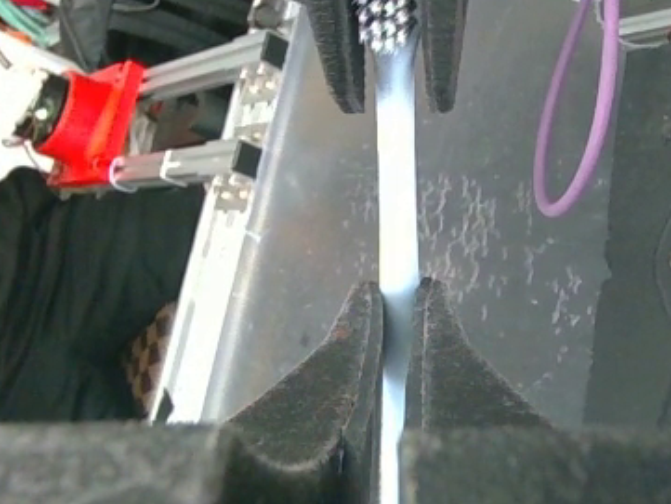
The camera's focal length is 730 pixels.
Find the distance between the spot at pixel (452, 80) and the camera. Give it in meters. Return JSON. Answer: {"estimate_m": 0.109}
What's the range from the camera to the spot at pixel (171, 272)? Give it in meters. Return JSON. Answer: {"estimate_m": 1.021}
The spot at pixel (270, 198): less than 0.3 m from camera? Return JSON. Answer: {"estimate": false}
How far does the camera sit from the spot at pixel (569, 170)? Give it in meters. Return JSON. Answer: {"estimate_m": 0.440}
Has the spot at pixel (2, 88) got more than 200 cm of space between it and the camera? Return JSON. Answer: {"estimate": false}
